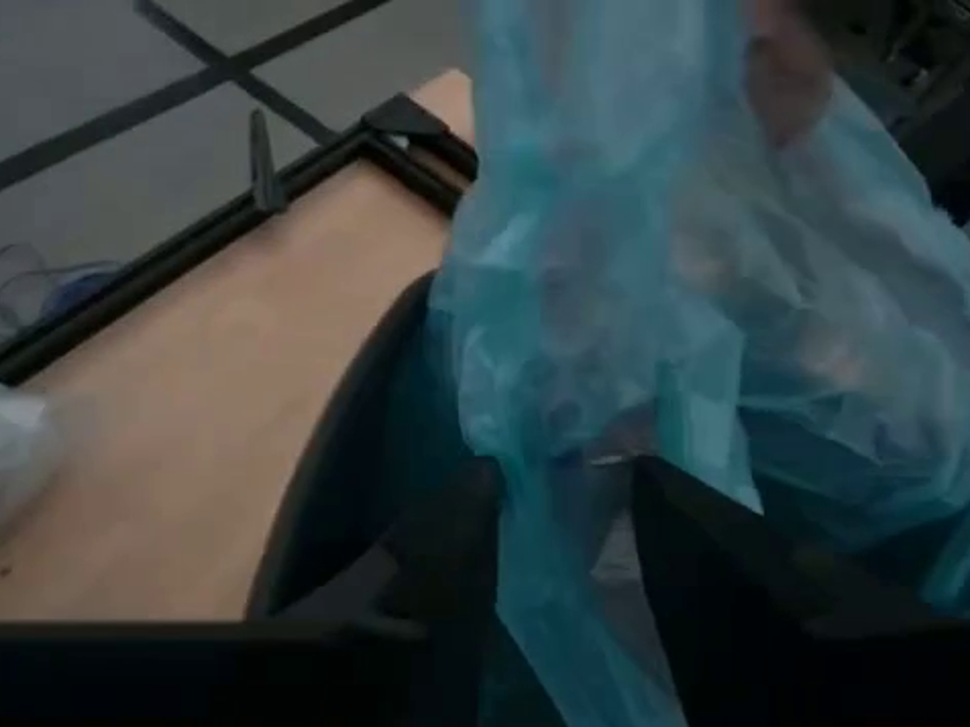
(1) What two moves in the plane at right angles to the fingers would put the TCP in line with the blue bag @ x=858, y=345 (centimeters)?
Solution: 5.7 right, 1.7 up
(2) Distance from the jaw tips to the blue bag @ x=858, y=345 along the approach axis (centimeters)? Leave out the unit.
Solution: 2.4
